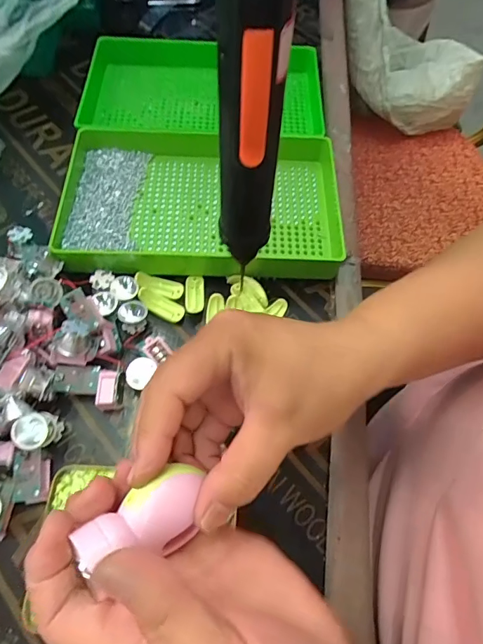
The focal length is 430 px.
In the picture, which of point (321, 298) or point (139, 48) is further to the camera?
point (139, 48)

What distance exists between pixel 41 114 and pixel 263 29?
40.7 cm

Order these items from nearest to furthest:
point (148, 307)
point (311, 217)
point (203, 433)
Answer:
1. point (203, 433)
2. point (148, 307)
3. point (311, 217)

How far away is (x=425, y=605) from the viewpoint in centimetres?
25.7

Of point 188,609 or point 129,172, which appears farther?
point 129,172

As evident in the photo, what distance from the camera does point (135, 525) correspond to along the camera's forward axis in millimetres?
189

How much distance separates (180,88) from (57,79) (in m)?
0.152

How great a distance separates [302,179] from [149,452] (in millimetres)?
334

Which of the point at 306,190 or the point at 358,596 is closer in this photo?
the point at 358,596

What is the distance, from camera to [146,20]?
1.727ft

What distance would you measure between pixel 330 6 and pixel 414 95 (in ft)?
1.102

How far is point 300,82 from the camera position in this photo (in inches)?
20.01

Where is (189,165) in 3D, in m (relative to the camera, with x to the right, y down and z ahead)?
(-0.052, -0.158, 0.439)

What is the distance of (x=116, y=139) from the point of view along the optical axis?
0.427 meters

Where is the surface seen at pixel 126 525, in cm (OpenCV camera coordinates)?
(-5.0, 8.9, 18.9)

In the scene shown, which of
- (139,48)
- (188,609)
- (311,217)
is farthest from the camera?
(139,48)

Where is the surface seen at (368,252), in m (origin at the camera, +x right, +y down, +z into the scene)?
(0.220, -0.120, 0.751)

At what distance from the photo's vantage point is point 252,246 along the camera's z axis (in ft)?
0.949

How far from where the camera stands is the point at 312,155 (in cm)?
44.0

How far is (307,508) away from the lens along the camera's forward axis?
0.311 m

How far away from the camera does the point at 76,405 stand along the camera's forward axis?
33.6 cm

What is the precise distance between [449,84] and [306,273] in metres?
0.669

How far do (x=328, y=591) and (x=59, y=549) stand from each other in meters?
0.178
